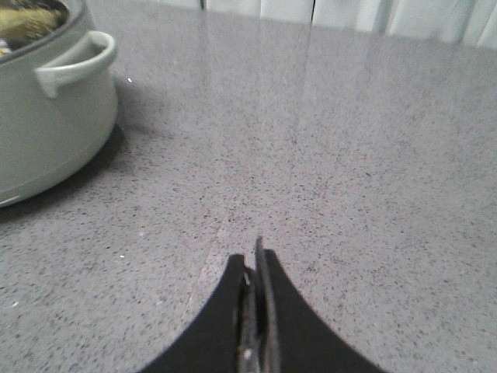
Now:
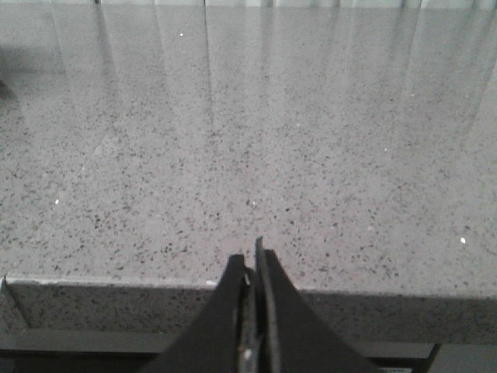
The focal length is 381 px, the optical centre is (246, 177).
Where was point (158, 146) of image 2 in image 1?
hidden
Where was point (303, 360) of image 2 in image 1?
on the gripper
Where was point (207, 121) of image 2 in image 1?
[304, 245]
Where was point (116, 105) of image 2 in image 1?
[219, 202]
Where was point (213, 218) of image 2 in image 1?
out of view
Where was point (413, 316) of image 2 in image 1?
out of view
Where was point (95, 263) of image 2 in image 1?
out of view
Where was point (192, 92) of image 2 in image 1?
[291, 191]
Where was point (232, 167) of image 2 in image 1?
hidden
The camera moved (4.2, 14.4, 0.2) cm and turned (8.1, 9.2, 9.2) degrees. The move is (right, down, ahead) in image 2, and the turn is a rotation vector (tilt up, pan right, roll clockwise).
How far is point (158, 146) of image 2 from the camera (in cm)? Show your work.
In image 1: hidden, so can't triangulate
Depth by eye: about 27.9 cm
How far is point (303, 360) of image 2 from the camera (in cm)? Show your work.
In image 1: it moves with the camera, so can't triangulate
Depth by eye: about 6.4 cm
